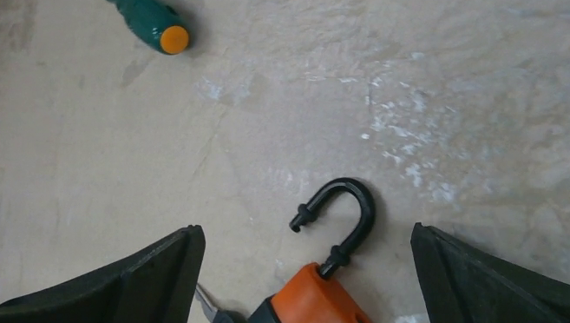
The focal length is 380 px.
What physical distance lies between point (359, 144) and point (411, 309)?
0.074 m

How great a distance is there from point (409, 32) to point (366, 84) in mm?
28

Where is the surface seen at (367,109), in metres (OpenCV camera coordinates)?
(0.037, -0.023, 0.168)

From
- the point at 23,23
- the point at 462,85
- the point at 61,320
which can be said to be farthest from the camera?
the point at 23,23

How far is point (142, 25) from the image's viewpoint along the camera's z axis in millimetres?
221

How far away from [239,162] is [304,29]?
78mm

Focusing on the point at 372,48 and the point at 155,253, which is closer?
the point at 155,253

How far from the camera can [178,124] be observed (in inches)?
9.43

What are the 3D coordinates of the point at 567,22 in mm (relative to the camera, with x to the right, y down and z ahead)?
(101, -50, 125)

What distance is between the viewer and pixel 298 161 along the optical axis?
0.189 meters

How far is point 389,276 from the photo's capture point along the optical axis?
0.527 ft

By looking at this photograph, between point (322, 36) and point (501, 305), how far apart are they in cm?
14.3

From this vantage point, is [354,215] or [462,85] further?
[354,215]

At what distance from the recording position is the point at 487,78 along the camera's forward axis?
0.140 meters

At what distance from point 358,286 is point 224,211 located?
0.087 metres

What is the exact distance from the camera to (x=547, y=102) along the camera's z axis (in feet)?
0.420

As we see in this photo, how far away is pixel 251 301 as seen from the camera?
0.669ft

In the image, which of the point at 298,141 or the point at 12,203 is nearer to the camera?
the point at 298,141

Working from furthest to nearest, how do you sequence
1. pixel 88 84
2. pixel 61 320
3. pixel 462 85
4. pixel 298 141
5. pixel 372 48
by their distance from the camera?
pixel 88 84, pixel 298 141, pixel 372 48, pixel 462 85, pixel 61 320

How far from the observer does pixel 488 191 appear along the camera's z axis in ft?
0.456

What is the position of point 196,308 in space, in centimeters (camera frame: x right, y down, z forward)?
(-5.2, 8.7, 22.8)

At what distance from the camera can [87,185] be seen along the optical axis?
0.297m

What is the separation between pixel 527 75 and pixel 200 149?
6.74 inches
